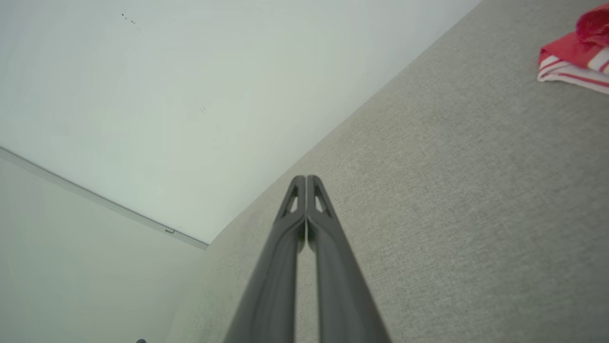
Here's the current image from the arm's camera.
Operator: So how far away from us is the spot at (x=547, y=305) in this picture (m)?
Robot: 0.122 m
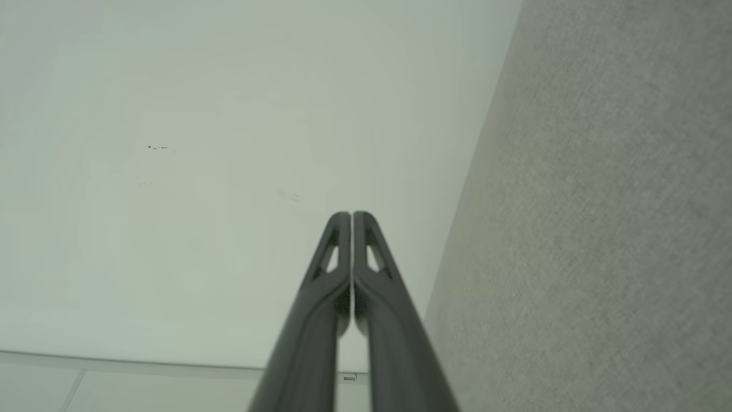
Operator: So how far away from us is the spot at (x=142, y=86) in this picture (m)?
Robot: 0.551 m
